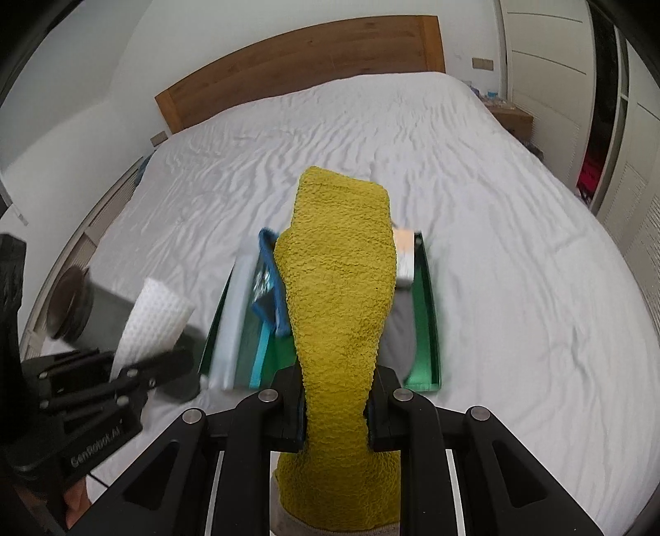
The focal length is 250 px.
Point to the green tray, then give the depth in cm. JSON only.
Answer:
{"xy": [425, 313], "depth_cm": 29.5}

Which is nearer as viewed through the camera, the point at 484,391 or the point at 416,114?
the point at 484,391

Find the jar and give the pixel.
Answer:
(70, 305)

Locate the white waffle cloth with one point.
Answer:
(155, 318)

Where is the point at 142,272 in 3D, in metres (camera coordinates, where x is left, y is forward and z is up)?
(0.493, 0.551, 0.016)

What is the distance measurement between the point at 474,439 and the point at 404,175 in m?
0.521

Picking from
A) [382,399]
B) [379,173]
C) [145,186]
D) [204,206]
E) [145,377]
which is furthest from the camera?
[145,186]

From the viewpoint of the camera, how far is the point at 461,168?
18.27 inches

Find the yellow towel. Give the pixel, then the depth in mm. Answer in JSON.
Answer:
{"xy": [338, 289], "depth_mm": 94}

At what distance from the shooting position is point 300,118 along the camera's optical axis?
0.862m

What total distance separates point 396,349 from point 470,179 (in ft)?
1.243

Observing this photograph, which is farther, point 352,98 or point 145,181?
point 145,181

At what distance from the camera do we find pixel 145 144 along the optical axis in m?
1.421

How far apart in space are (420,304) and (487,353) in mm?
105

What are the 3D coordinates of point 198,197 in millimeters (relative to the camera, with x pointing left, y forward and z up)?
(421, 721, 260)

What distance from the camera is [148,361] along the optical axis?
17.8 cm

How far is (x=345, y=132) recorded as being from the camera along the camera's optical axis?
0.708 m

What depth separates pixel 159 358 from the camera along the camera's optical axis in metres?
0.188

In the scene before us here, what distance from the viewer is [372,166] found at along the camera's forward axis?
0.547 metres

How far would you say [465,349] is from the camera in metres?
0.254

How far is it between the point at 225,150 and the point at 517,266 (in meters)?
1.077
